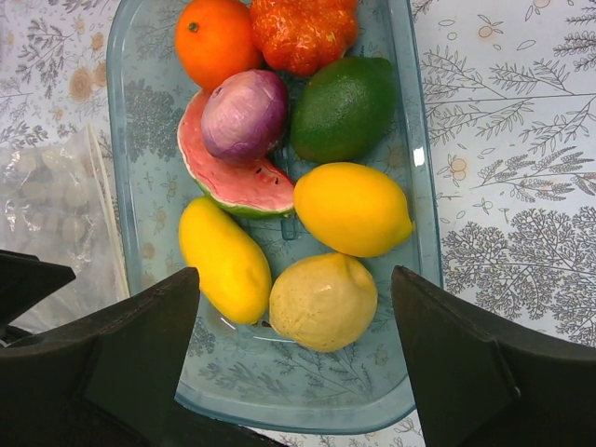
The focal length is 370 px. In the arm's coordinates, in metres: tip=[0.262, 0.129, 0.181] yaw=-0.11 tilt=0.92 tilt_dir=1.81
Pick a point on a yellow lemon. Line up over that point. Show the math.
Yellow lemon: at (350, 205)
Where the gripper would land: (365, 251)
Error right in the image ≈ -0.007 m
Error up in the image ≈ 0.030 m
Image right, in the arm's axes = (cos(yaw), sin(yaw)) = (cos(-0.11), sin(-0.11)) = (0.994, -0.110)
Image up, in the arm's axes = (-sin(yaw), cos(yaw)) = (0.110, 0.994)
Move = error right * image right + error up * image up = -0.007 * (0.994, -0.110) + 0.030 * (0.110, 0.994) = (-0.004, 0.031) m
New position = tip + move = (0.262, 0.129) + (-0.004, 0.031) = (0.258, 0.160) m
Distance to move = sqrt((-0.004)^2 + 0.031^2) = 0.031 m
Lined up already (within 0.02 m)? 0.031 >= 0.02, so no
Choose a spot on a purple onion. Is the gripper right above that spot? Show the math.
Purple onion: at (245, 114)
Where the gripper would land: (365, 251)
Error right in the image ≈ -0.077 m
Error up in the image ≈ 0.094 m
Image right, in the arm's axes = (cos(yaw), sin(yaw)) = (cos(-0.11), sin(-0.11)) = (0.994, -0.110)
Image up, in the arm's axes = (-sin(yaw), cos(yaw)) = (0.110, 0.994)
Move = error right * image right + error up * image up = -0.077 * (0.994, -0.110) + 0.094 * (0.110, 0.994) = (-0.066, 0.102) m
New position = tip + move = (0.262, 0.129) + (-0.066, 0.102) = (0.196, 0.231) m
Distance to move = sqrt((-0.066)^2 + 0.102^2) = 0.121 m
Lined up (within 0.02 m)? 0.121 >= 0.02, so no
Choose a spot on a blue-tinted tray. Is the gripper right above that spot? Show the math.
Blue-tinted tray: at (247, 376)
Where the gripper would land: (365, 251)
Error right in the image ≈ -0.133 m
Error up in the image ≈ -0.135 m
Image right, in the arm's axes = (cos(yaw), sin(yaw)) = (cos(-0.11), sin(-0.11)) = (0.994, -0.110)
Image up, in the arm's axes = (-sin(yaw), cos(yaw)) = (0.110, 0.994)
Move = error right * image right + error up * image up = -0.133 * (0.994, -0.110) + (-0.135) * (0.110, 0.994) = (-0.147, -0.120) m
New position = tip + move = (0.262, 0.129) + (-0.147, -0.120) = (0.115, 0.009) m
Distance to move = sqrt((-0.147)^2 + (-0.120)^2) = 0.190 m
Lined up (within 0.02 m)? 0.190 >= 0.02, so no
